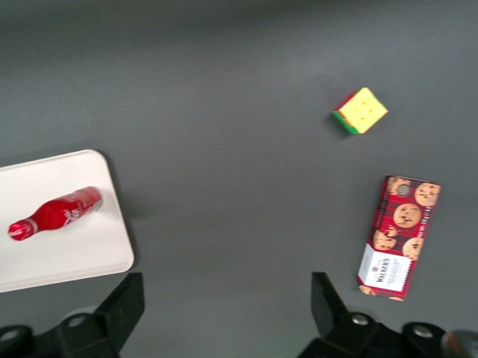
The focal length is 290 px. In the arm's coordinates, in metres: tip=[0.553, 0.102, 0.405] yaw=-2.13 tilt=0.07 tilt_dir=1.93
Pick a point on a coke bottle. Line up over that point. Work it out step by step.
Coke bottle: at (53, 214)
Going straight down, the gripper lands at: (247, 168)
Error right in the image: about -0.318 m
Error up in the image: about -0.056 m
Image right, in the arm's axes = (cos(yaw), sin(yaw)) = (cos(-2.13), sin(-2.13)) = (-0.531, -0.848)
Image up, in the arm's axes = (-sin(yaw), cos(yaw)) = (0.848, -0.531)
Move = error right * image right + error up * image up = -0.318 * (-0.531, -0.848) + (-0.056) * (0.848, -0.531) = (0.121, 0.299) m
Target = tip + move = (0.553, 0.102) + (0.121, 0.299) = (0.674, 0.401) m
Length of the move = sqrt(0.121^2 + 0.299^2) = 0.323 m
Lined up before the move (within 0.02 m)? 0.323 >= 0.02, so no
